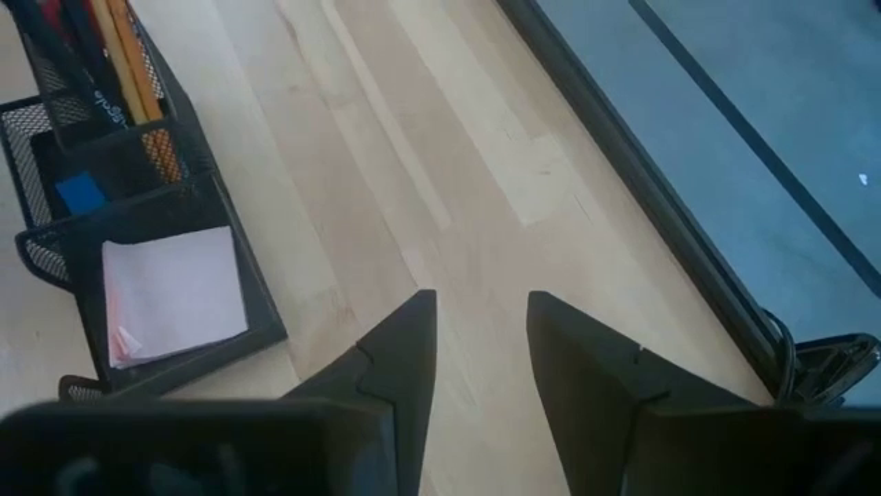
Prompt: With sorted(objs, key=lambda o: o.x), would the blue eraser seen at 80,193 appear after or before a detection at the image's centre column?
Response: before

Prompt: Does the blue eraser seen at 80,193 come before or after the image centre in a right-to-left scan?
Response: after

